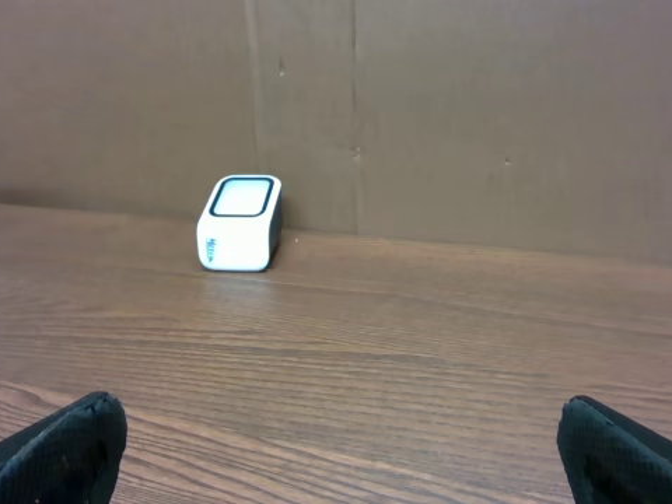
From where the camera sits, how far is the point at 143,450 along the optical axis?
0.320 metres

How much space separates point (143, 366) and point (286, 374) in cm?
12.9

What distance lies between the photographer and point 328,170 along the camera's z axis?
24.90 inches

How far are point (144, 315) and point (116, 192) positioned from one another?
0.375 m

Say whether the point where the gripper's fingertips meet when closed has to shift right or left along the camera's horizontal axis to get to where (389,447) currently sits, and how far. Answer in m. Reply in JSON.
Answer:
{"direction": "right", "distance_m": 0.036}

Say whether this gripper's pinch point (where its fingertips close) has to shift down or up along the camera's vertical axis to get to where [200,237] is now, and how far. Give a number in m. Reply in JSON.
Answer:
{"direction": "up", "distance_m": 0.052}

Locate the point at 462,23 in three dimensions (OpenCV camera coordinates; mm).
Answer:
(144, -261, 512)

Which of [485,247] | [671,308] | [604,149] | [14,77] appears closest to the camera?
[671,308]

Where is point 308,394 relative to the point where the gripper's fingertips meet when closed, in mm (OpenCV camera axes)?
(-23, 79, 270)

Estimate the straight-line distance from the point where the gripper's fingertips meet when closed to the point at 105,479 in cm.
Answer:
4.8

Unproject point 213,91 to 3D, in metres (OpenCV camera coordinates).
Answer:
(-0.172, -0.225, 0.638)

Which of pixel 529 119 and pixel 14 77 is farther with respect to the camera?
pixel 14 77

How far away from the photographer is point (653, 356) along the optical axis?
0.392 metres

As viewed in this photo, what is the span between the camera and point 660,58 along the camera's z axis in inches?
18.47

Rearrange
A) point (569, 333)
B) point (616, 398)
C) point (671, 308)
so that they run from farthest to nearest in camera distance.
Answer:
point (671, 308) → point (569, 333) → point (616, 398)

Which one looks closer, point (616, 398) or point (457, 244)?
point (616, 398)

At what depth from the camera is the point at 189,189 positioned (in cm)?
71.8

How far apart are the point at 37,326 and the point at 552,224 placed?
60.0 centimetres

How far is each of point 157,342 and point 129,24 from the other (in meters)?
0.469

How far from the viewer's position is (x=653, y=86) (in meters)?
0.481

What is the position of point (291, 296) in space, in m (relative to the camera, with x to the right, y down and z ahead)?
(-0.049, 0.049, 0.504)

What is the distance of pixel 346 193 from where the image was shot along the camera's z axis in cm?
63.9

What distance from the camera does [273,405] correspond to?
355 mm

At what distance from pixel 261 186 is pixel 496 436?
409 millimetres

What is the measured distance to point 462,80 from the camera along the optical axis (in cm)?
53.6

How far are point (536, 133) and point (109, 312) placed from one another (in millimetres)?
524

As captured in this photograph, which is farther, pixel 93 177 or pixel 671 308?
pixel 93 177
